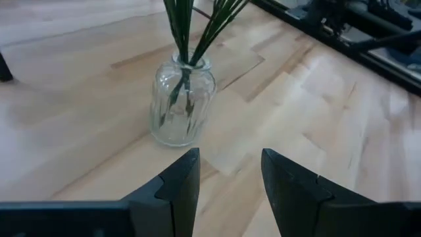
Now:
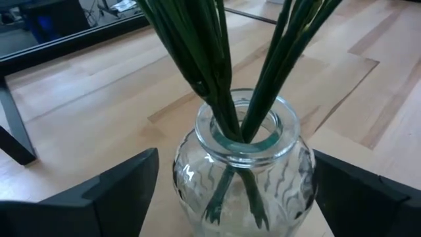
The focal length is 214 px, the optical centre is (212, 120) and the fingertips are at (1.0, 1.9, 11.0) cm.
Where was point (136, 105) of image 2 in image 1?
[98, 54]
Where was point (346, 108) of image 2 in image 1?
[241, 81]
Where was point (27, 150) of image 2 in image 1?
[8, 69]
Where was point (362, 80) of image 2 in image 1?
[253, 68]
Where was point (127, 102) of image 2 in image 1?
[90, 51]
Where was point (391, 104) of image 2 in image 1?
[263, 83]
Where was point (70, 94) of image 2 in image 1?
[29, 33]
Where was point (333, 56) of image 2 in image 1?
[241, 49]
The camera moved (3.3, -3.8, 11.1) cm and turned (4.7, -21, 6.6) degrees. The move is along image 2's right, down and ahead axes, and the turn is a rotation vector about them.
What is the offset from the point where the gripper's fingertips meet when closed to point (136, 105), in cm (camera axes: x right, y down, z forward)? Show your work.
In image 1: (98, 54)
Lens distortion: small
Corrected for the turn = (98, 54) rotated by (-4.7, 21, -6.6) degrees = (182, 87)
Parallax in x = 182 - 136 = 46 px
Pixels from centre = 182 - 212 = -30 px
Depth = (focal length * move right - pixels from centre * move ahead) / parallax = (214 * 3.3 - (-30) * 11.1) / 46 = (706.2 - (-333)) / 46 = 1039.2 / 46 = 22.6 cm
Right of the camera = (x - centre x) * depth / focal length = (136 - 212) * 22.6 / 214 = -8.0 cm
Down from the camera = (y - centre y) * depth / focal length = (105 - 120) * 22.6 / 214 = -1.6 cm
From the fingertips = (right, down, depth) - fingertips = (-8.0, -1.6, 22.6) - (1.0, 1.9, 11.0) = (-9.0, -3.5, 11.6) cm
Between the fingers? no
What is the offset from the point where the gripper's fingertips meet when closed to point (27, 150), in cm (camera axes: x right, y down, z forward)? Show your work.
In image 1: (8, 69)
Lens distortion: small
Corrected for the turn = (8, 69) rotated by (-4.7, 21, -6.6) degrees = (122, 111)
Parallax in x = 122 - 27 = 95 px
Pixels from centre = 122 - 212 = -90 px
Depth = (focal length * move right - pixels from centre * move ahead) / parallax = (214 * 3.3 - (-90) * 11.1) / 95 = (706.2 - (-999)) / 95 = 1705.2 / 95 = 17.9 cm
Right of the camera ~ -15.7 cm
Down from the camera ~ 2.5 cm
From the fingertips = (right, down, depth) - fingertips = (-15.7, 2.5, 17.9) - (1.0, 1.9, 11.0) = (-16.7, 0.6, 6.9) cm
Between the fingers? no
